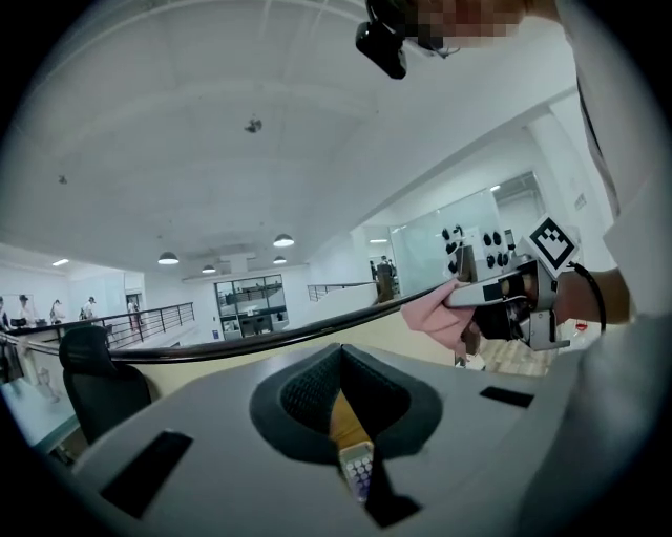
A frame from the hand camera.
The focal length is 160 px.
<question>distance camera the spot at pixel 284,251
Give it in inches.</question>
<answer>232.7</answer>
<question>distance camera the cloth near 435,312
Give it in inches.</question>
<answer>7.8</answer>
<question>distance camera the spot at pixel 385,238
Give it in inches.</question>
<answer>170.4</answer>
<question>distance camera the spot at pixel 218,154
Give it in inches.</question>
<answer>78.2</answer>
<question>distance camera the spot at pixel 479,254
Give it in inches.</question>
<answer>103.9</answer>
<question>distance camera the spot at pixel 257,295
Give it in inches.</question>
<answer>229.5</answer>
